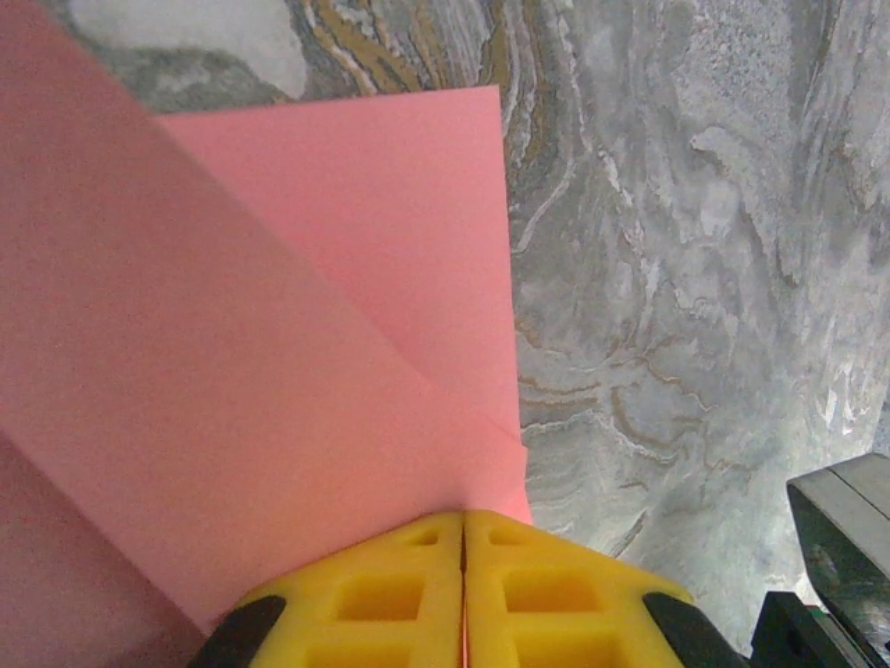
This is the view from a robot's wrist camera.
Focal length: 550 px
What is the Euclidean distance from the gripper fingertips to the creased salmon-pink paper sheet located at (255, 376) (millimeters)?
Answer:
50mm
